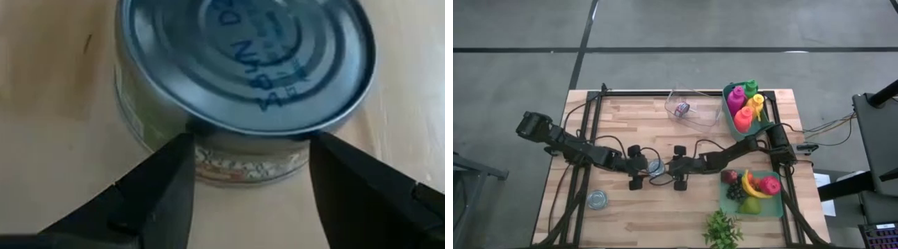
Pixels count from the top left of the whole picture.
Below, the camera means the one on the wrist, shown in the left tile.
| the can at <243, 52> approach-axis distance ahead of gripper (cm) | 1.3 |
